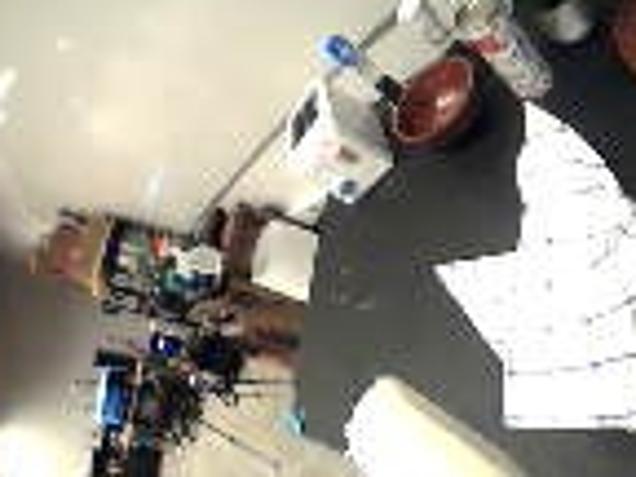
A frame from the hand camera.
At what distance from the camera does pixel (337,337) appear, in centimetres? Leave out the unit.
72.1
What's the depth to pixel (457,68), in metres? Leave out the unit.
0.596
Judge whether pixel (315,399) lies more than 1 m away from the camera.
Nope.
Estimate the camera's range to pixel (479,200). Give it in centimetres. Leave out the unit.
54.6
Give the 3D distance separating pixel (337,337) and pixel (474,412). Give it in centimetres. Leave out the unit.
36.8
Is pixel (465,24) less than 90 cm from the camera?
Yep.
